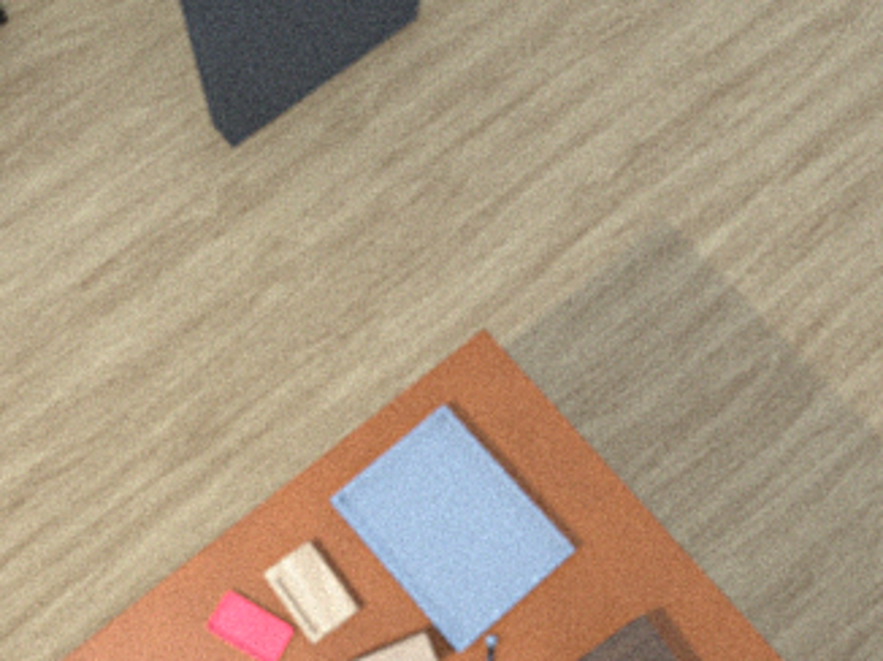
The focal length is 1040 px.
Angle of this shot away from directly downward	20 deg
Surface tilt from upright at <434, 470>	90 deg
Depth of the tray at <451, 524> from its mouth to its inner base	1.9 cm
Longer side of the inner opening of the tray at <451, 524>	20.8 cm
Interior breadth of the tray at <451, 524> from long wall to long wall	16.0 cm
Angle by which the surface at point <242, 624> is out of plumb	90 deg
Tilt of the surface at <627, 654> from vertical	80 deg
